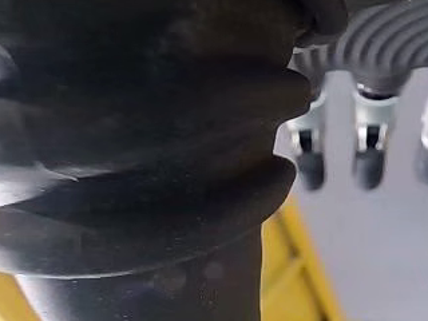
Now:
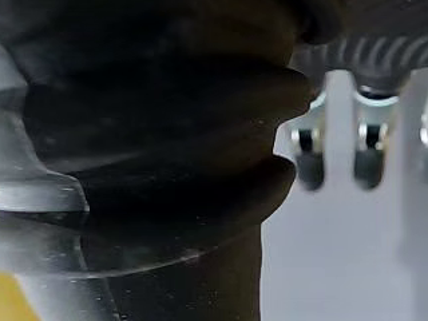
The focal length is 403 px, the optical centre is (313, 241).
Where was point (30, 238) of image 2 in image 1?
on the gripper
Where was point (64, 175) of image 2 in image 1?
on the gripper
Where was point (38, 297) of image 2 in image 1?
on the gripper
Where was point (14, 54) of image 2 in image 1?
on the gripper
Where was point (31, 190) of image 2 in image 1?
on the gripper
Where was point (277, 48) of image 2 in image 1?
on the gripper
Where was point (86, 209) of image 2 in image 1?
on the gripper
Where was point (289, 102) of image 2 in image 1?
on the gripper
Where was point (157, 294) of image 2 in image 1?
on the gripper
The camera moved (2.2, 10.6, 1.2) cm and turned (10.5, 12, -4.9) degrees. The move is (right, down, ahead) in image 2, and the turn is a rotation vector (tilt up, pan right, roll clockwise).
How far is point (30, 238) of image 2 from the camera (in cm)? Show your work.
Same point in image 1: it moves with the camera, so can't triangulate
Depth ≈ 5.7 cm
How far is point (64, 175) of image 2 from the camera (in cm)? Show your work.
Same point in image 1: it moves with the camera, so can't triangulate
Depth ≈ 5.3 cm
